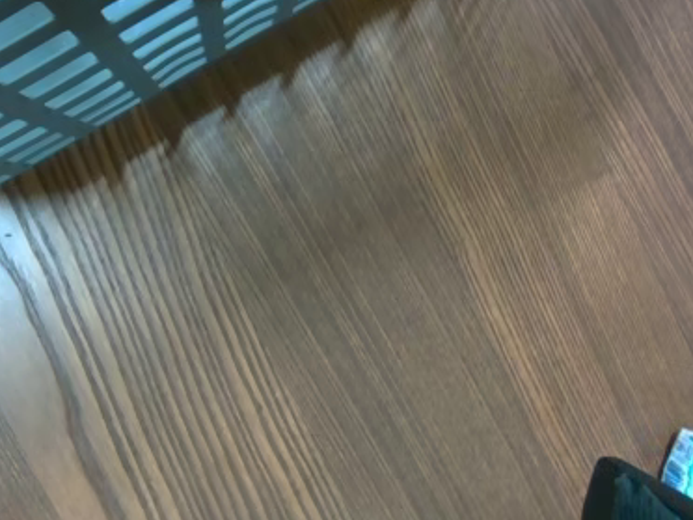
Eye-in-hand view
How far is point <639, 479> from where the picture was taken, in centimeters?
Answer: I'd estimate 8.6cm.
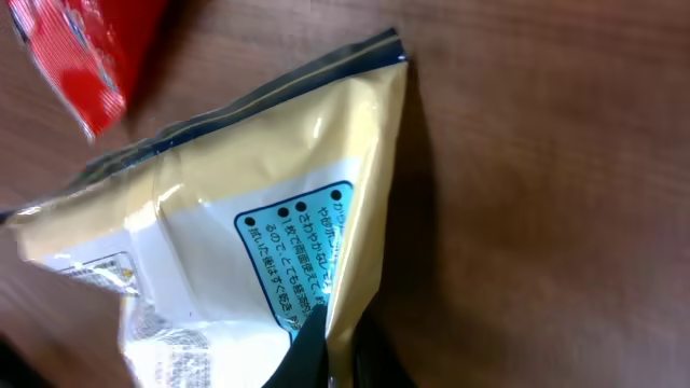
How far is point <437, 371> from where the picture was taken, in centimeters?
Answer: I'd estimate 9.9cm.
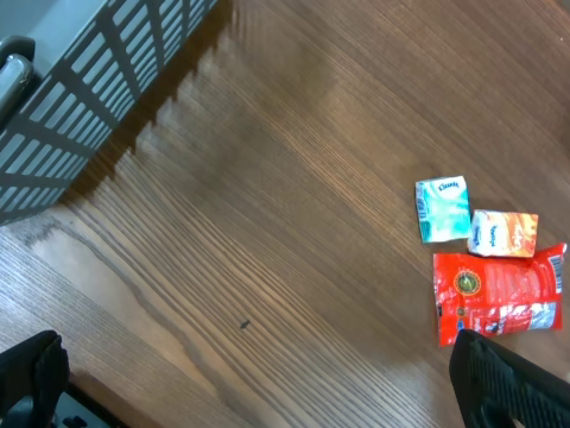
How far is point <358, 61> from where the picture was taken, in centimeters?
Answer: I'd estimate 46.1cm.
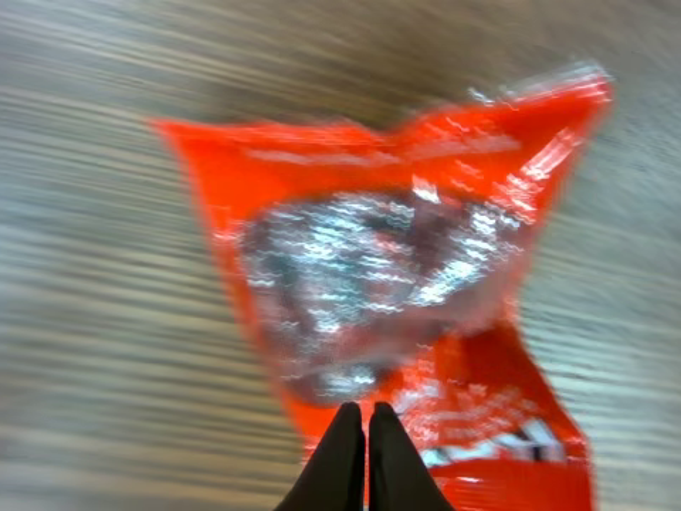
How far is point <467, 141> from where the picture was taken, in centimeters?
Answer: I'd estimate 14.1cm.
